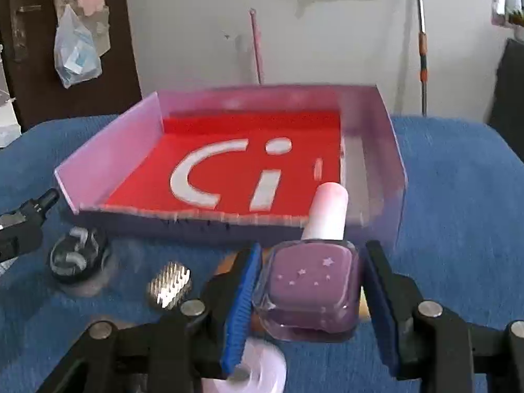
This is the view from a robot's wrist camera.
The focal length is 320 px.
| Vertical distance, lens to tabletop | 0.186 m. |
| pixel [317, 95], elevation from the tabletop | 0.053 m. |
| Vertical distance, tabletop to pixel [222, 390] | 0.022 m. |
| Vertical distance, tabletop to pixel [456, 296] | 0.000 m. |
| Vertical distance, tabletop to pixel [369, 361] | 0.000 m. |
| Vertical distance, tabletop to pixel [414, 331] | 0.114 m. |
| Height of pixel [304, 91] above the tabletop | 0.057 m. |
